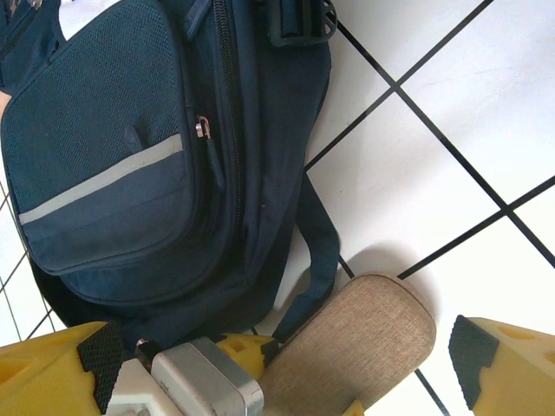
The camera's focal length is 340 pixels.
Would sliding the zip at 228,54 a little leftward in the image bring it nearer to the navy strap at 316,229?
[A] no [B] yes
A
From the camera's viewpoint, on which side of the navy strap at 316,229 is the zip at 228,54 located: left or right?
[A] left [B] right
A
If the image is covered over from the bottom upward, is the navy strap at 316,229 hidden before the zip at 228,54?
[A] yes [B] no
A
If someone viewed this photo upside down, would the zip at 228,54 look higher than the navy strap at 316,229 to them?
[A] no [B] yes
A
